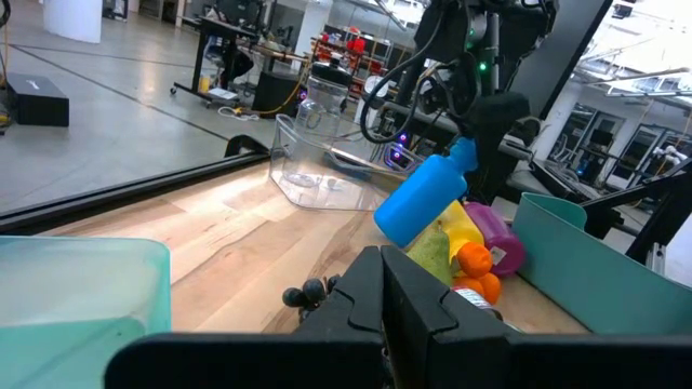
Give three numbers, x, y, z, in centimeters: the position of the black lid relative to the camera, with axes x right, y down, z forward. -> [-3.8, -20.9, 57.6]
